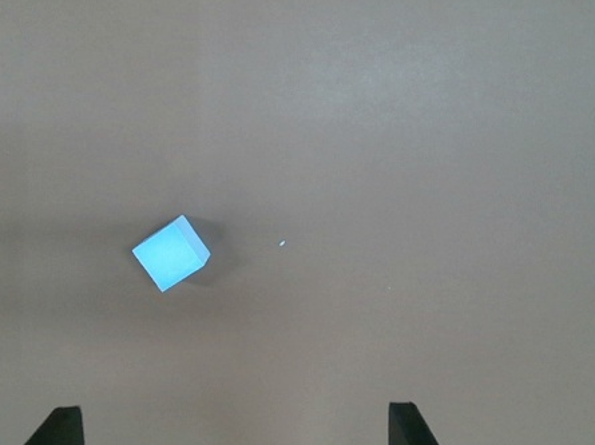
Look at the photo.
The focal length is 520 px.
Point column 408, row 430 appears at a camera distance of 132 millimeters.
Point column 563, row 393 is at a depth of 687 millimeters.
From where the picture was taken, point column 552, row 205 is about 645 millimeters away.
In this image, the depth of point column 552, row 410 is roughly 690 millimeters.
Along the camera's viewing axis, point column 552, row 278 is 661 millimeters out.
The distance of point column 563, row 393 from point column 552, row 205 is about 250 millimeters.
